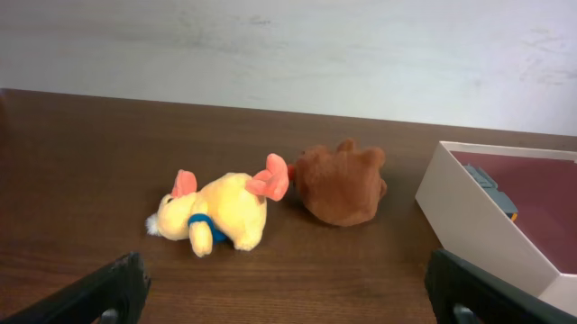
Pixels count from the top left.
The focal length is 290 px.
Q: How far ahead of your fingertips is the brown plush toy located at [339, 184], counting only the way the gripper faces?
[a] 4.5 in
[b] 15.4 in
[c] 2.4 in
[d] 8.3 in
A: [d]
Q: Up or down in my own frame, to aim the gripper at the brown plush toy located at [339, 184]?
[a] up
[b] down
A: [b]
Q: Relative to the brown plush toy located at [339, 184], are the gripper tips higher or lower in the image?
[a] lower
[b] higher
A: [a]
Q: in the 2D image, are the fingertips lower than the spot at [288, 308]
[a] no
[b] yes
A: [a]
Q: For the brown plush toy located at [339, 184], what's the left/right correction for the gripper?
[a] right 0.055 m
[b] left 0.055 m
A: [a]
